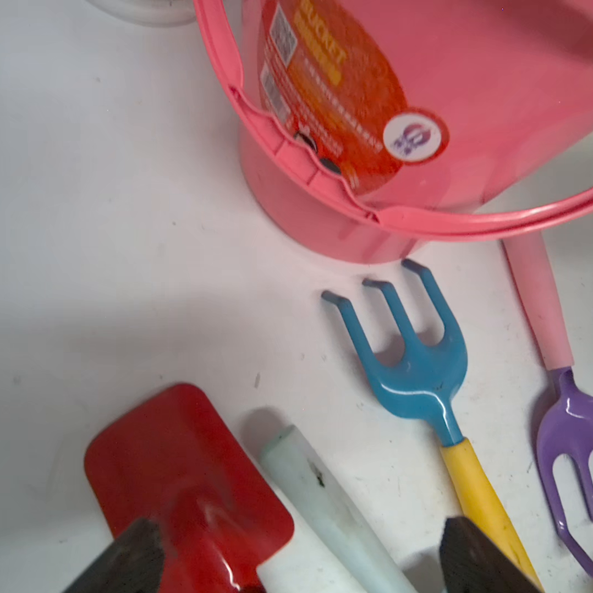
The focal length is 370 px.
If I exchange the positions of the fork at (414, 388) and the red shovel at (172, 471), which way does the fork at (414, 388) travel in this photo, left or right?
left
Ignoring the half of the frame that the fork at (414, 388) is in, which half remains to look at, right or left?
left
